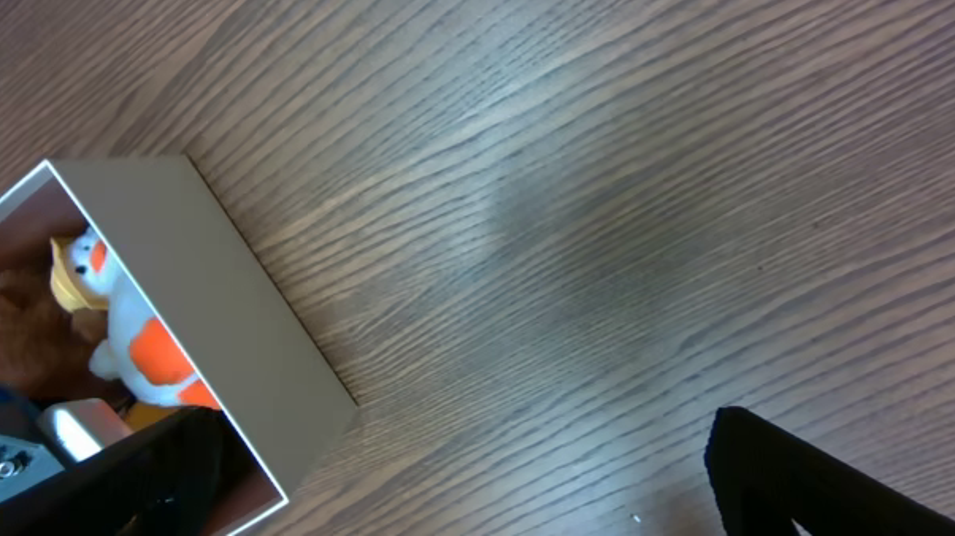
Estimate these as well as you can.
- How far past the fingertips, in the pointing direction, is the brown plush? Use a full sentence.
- Moving straight along its axis, the tool tip reaches the level of the brown plush after 166 millimeters.
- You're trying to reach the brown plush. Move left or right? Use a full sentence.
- From the hand's current position, the brown plush is to the left.
